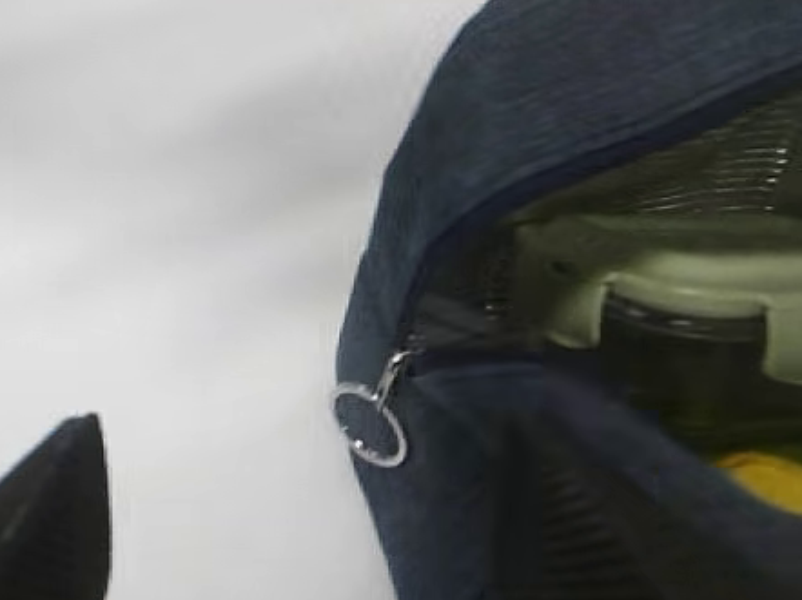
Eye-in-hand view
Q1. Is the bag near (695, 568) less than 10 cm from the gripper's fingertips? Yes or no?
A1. Yes.

